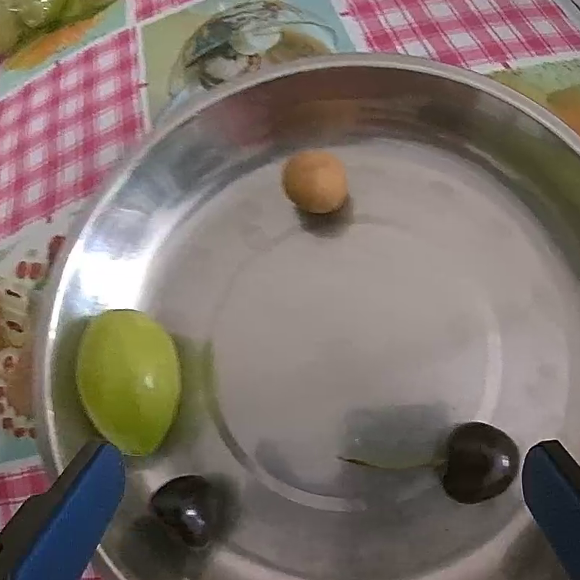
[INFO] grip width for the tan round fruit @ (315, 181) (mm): 24
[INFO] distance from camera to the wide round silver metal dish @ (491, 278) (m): 0.17
